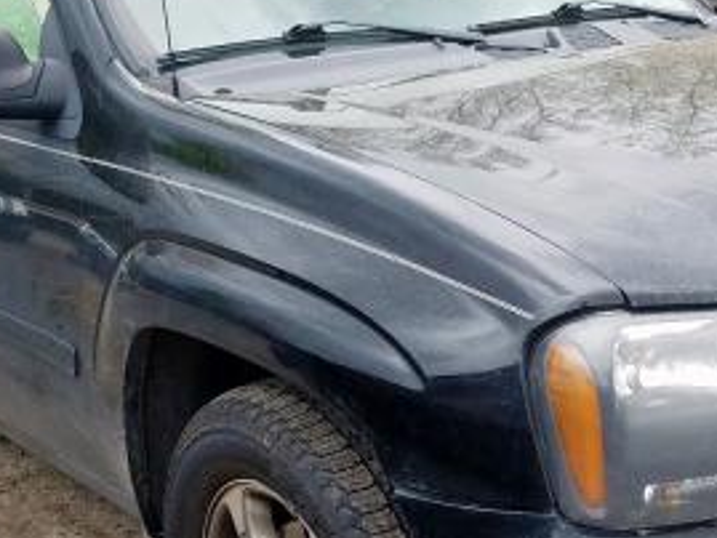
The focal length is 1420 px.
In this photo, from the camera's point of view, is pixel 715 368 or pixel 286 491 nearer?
pixel 715 368

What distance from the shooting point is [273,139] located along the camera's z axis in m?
2.42

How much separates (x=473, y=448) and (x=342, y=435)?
1.08 feet

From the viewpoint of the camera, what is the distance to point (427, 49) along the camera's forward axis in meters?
3.04

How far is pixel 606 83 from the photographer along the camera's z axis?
2731 millimetres

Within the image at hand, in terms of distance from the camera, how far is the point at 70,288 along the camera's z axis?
292 centimetres

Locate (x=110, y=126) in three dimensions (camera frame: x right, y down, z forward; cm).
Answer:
(-48, -28, 281)

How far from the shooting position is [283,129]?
2.47 meters

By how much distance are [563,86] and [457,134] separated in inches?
16.1

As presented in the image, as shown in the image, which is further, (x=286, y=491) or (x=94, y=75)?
(x=94, y=75)

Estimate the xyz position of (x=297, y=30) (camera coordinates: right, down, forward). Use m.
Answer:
(-0.13, -0.50, 3.03)

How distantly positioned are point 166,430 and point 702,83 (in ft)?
4.07

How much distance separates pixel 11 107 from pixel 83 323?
0.47m

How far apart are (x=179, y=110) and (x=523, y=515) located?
1113 mm

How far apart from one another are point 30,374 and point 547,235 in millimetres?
1589

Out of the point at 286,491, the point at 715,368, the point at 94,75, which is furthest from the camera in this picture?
the point at 94,75

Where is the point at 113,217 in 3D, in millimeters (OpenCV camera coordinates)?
(-464, -98, 2752)

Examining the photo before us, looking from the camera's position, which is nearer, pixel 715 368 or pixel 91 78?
pixel 715 368

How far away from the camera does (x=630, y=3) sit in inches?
138

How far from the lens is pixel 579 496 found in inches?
74.2

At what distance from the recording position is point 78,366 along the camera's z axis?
2.95 meters

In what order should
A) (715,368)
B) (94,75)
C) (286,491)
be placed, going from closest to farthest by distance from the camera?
(715,368)
(286,491)
(94,75)

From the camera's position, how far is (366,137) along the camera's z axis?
94.9 inches
